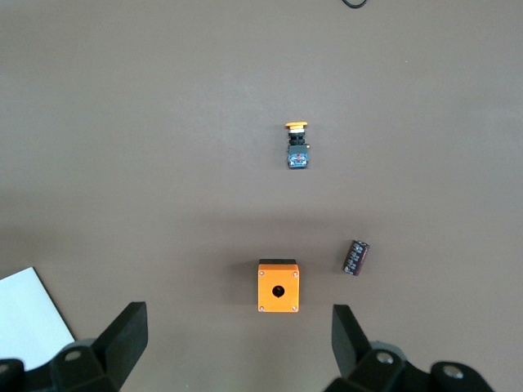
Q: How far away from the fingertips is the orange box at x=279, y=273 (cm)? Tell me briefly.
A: 39.7 centimetres in a straight line.
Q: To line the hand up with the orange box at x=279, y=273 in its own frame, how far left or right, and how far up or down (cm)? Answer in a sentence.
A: Go 4.1 centimetres right and 11.9 centimetres down.
